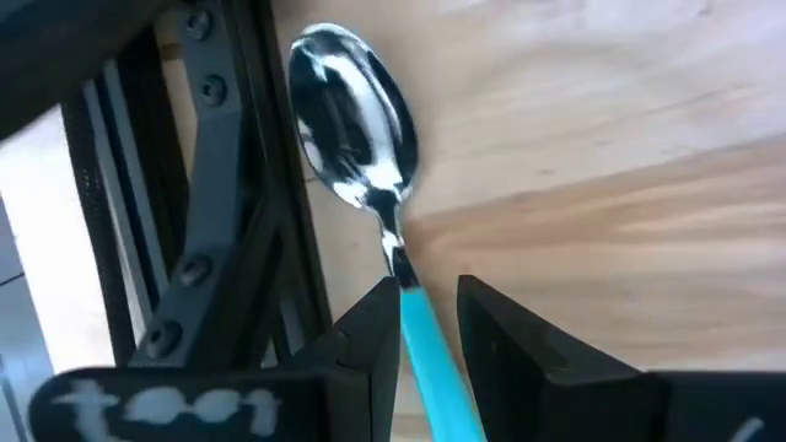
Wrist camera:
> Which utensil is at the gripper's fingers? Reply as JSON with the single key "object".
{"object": "spoon"}
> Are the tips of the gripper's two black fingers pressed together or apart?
The fingertips are apart, with a gap showing.
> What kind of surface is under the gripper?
A light wooden surface
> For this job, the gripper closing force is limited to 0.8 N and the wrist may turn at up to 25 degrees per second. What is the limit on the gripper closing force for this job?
The gripper closing force is limited to 0.8 N.
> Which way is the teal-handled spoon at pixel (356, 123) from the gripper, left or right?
left
